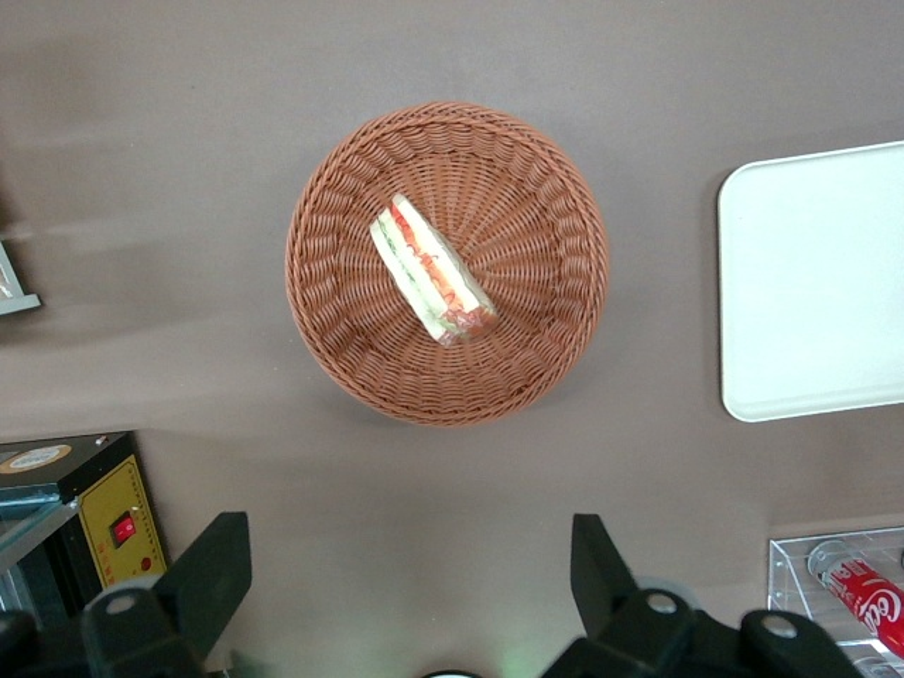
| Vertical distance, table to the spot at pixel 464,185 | 16 millimeters. |
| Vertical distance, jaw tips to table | 408 millimeters. |
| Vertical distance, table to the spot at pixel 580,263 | 42 millimeters. |
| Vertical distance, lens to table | 553 millimeters. |
